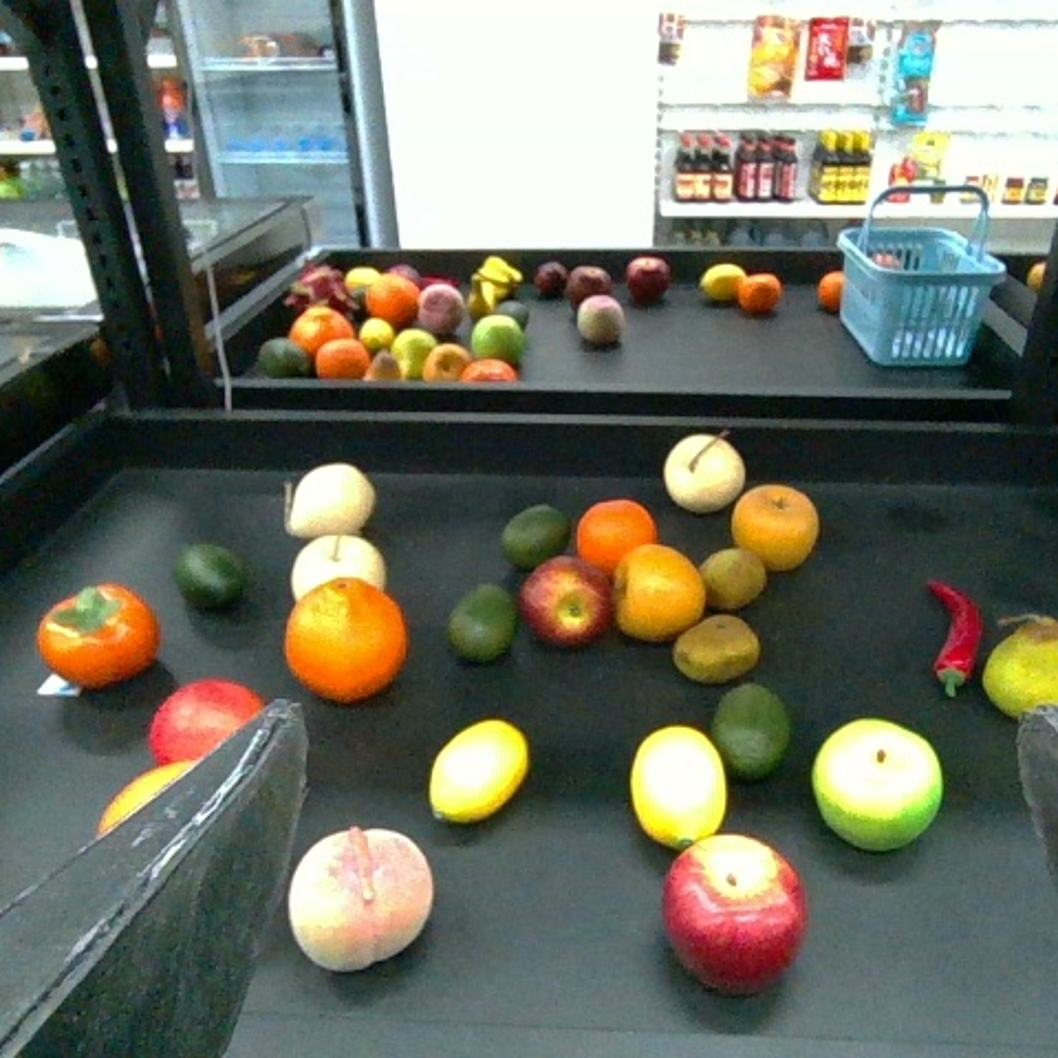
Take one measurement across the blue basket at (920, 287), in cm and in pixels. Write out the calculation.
Physical size ≈ 24.8 cm
Edges: (845, 275), (1003, 275)
Apparent size = 1003 - 845 = 158 px
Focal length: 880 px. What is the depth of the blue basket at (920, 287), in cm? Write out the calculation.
Depth = focal length * physical size / apparent size = 880 * 24.8 / 158 = 138.1 cm
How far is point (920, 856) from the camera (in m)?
0.58
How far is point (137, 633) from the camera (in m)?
0.72
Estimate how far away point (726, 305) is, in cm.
165.4
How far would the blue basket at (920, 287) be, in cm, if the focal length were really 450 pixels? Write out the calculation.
Depth = focal length * physical size / apparent size = 450 * 24.8 / 158 = 70.6 cm
